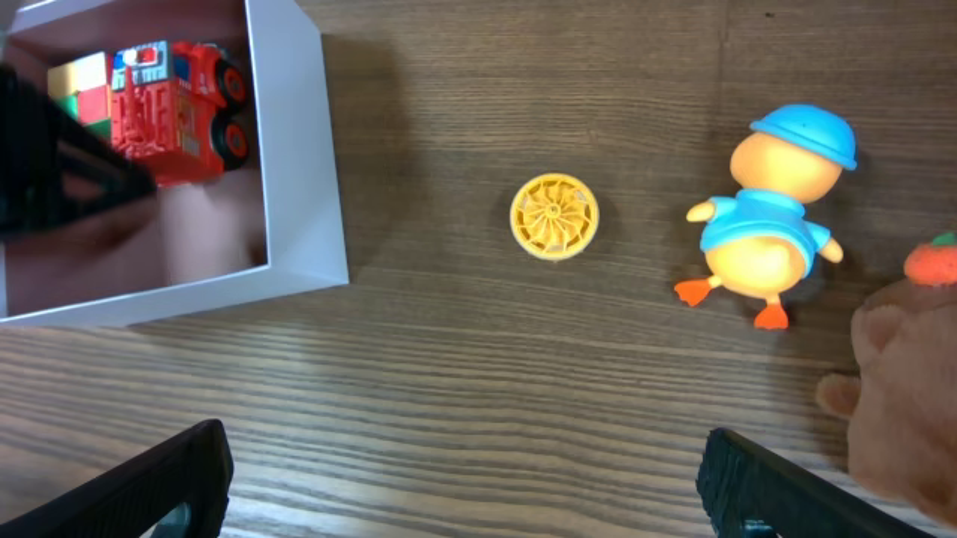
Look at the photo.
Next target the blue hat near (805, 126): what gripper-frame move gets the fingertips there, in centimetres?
About 16.6 cm to the right, 3.5 cm up and 17.9 cm forward.
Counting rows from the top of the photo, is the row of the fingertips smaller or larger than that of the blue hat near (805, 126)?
The row number is larger for the fingertips.
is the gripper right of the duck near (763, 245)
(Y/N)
N.
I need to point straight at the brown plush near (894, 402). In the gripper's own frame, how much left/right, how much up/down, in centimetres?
The alignment correction needed for the brown plush near (894, 402) in the gripper's own frame is 19.6 cm to the right and 8.0 cm down.
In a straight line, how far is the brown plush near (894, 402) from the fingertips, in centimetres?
Around 23.8 cm to the brown plush near (894, 402).
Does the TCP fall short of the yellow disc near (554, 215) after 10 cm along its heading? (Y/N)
Y.
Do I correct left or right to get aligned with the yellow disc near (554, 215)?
For the yellow disc near (554, 215), it's right.
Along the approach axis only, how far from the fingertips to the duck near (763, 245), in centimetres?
15.3 cm or so.
